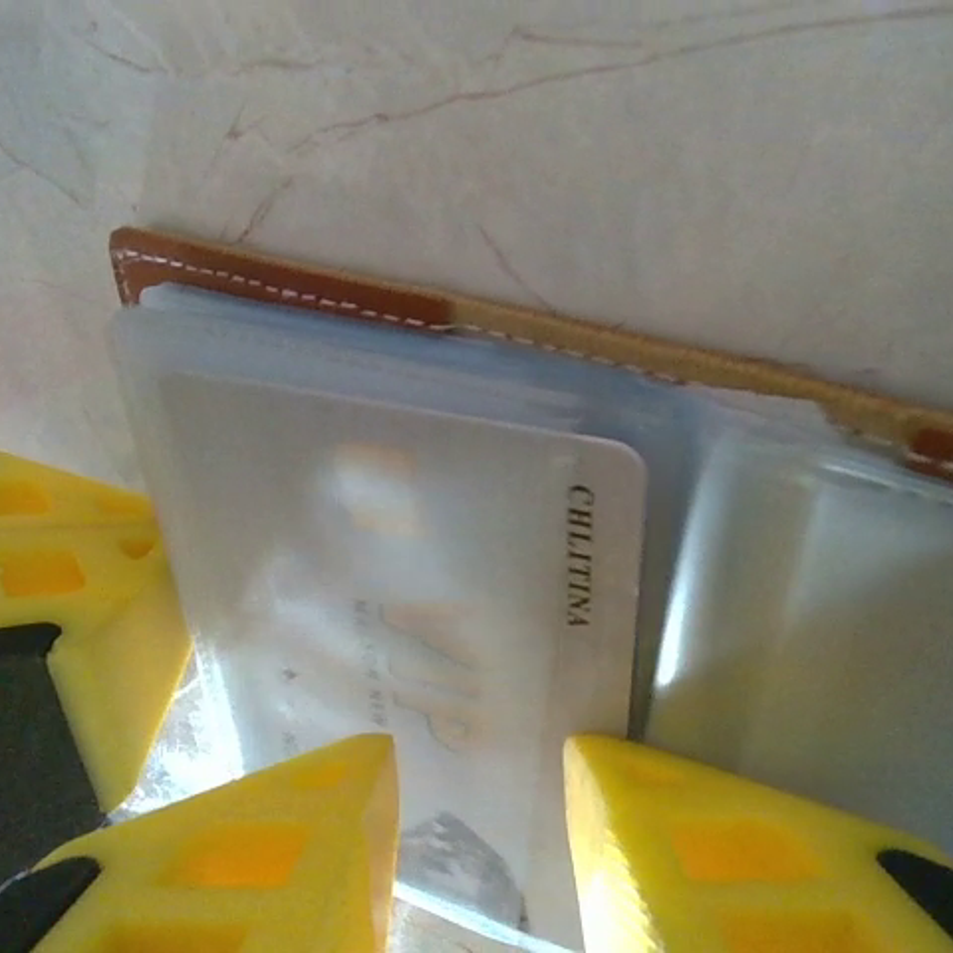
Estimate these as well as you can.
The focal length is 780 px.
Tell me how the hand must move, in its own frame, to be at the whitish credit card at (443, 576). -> left by 5 mm, up by 24 mm, forward by 6 mm
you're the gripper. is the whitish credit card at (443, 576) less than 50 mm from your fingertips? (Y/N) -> Y
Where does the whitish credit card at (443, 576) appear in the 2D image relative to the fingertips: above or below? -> above
